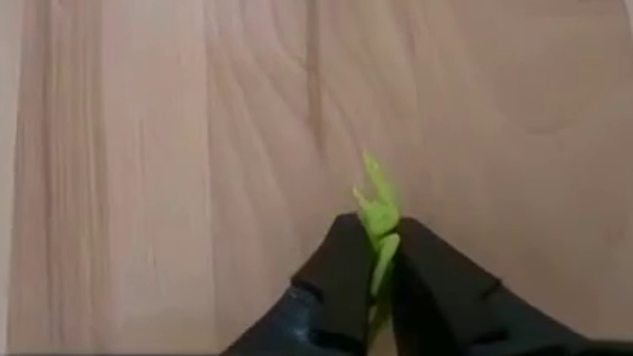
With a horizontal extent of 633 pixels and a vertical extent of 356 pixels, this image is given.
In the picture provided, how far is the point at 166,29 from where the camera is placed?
0.12m

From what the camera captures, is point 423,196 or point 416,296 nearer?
point 416,296

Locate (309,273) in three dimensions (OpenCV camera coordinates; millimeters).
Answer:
(-1, 14, 80)

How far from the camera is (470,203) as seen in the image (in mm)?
106

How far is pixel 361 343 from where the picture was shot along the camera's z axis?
62 mm

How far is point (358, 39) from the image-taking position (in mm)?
113

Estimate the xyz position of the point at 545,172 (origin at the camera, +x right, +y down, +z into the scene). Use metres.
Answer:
(0.045, -0.001, 0.106)

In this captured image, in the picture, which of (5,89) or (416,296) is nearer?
(416,296)

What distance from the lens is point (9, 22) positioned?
0.12 m

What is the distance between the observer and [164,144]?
0.11m

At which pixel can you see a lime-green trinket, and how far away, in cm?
(379,253), 9.2 cm

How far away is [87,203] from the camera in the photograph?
0.367ft

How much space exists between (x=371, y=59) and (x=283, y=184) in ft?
0.10

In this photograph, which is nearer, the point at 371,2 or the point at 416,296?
the point at 416,296

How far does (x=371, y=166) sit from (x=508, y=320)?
4.9 cm

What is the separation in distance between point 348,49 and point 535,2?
1.58 inches

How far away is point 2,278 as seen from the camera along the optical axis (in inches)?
4.31
